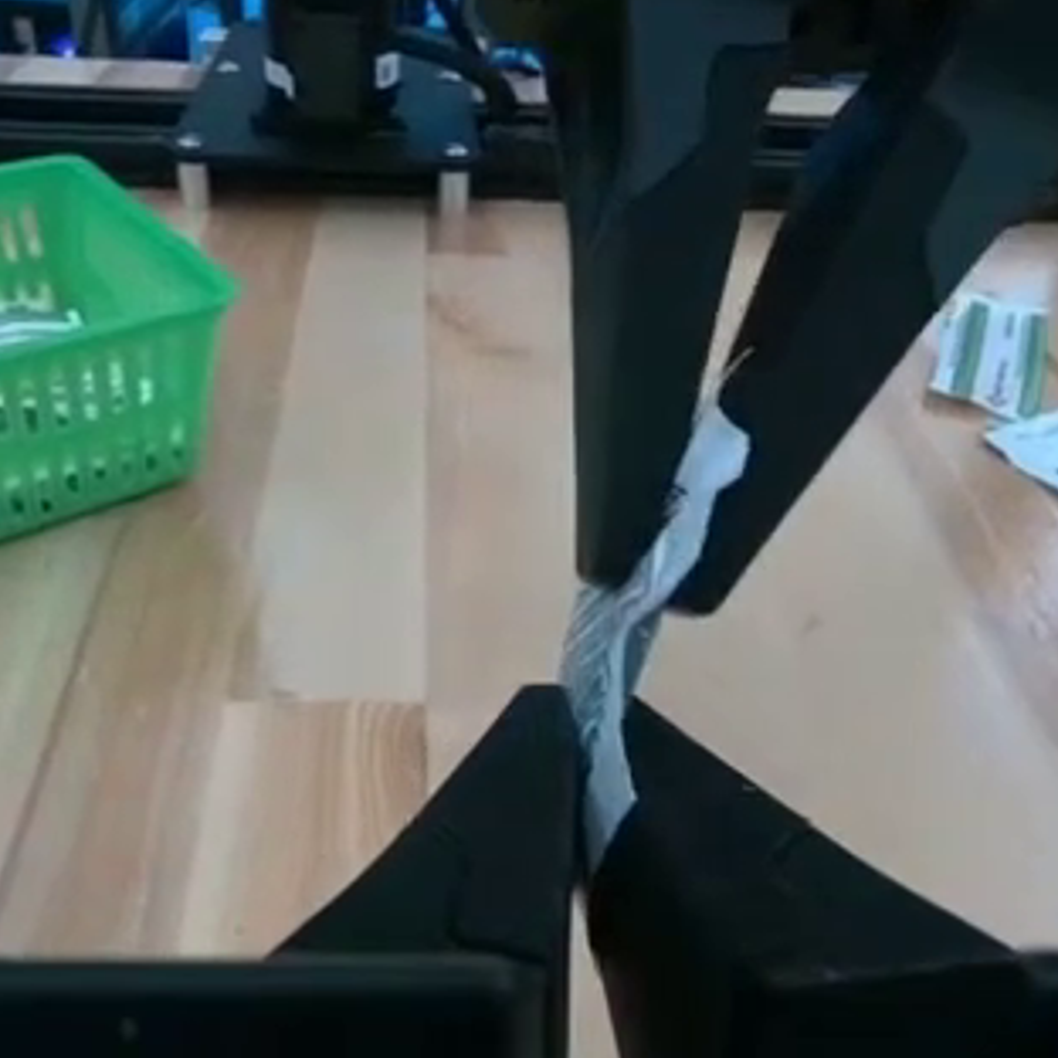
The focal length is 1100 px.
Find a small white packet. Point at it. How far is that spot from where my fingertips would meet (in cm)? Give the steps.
Where the fingertips would meet: pixel (580, 745), depth ~ 11.0 cm
Small white packet: pixel (988, 371), depth ~ 37.5 cm
Forward = object depth - fingertip depth = 37.5 - 11.0 = 26.5 cm
Right of the fingertips ~ 16.5 cm
Down from the fingertips ~ -8.1 cm
Distance = sqrt(forward**2 + right**2 + down**2) = sqrt(26.5**2 + 16.5**2 + (-8.1)**2) = 32.3 cm
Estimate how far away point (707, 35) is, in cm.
9.9
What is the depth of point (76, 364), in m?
0.257
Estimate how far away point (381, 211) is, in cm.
46.4
